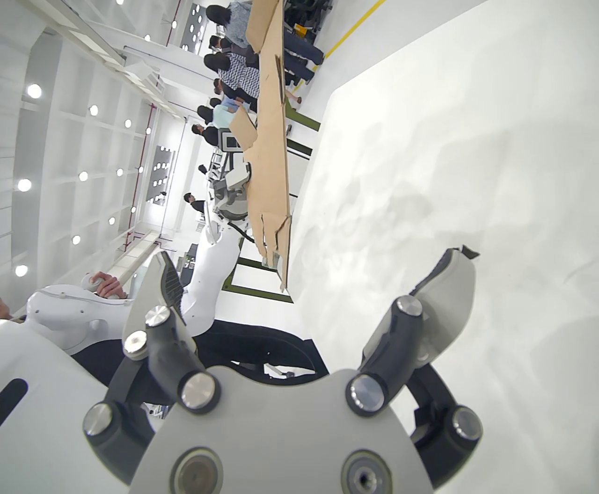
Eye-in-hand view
Q1. Compute the depth of pixel (523, 366) in camera coordinates.
A1. ~0.5 ft

Q2. Compute the depth of pixel (163, 227) in camera coordinates.
A2. ~19.0 ft

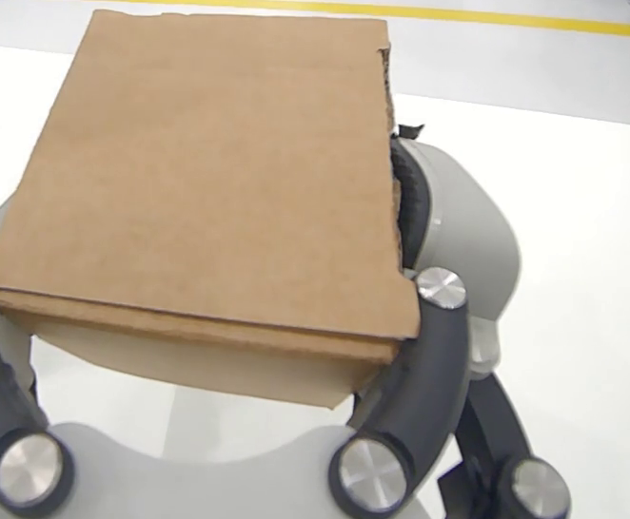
Q3. Compute the depth of pixel (215, 364) in camera coordinates.
A3. ~0.3 ft

Q4. Compute the depth of pixel (615, 14) in camera coordinates.
A4. ~5.7 ft

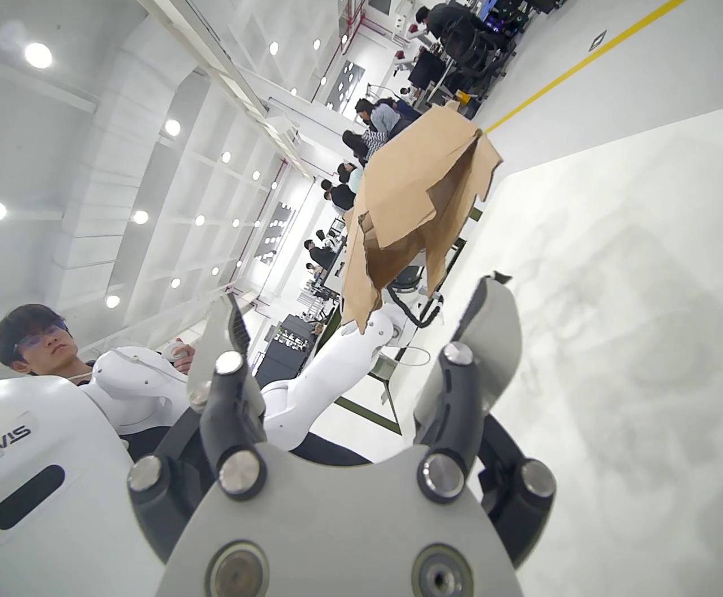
Q5. Compute the depth of pixel (340, 85) in camera coordinates.
A5. ~20.1 ft

Q6. Compute the depth of pixel (273, 50) in camera coordinates.
A6. ~15.1 ft

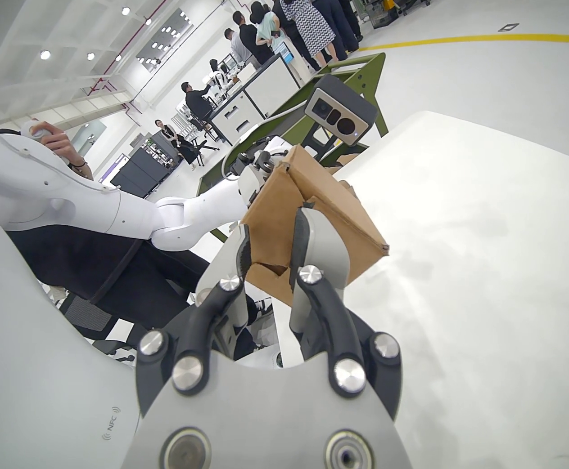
Q7. Compute the depth of pixel (124, 66) in camera coordinates.
A7. ~14.9 ft

Q8. Compute the depth of pixel (350, 26) in camera coordinates.
A8. ~9.5 ft

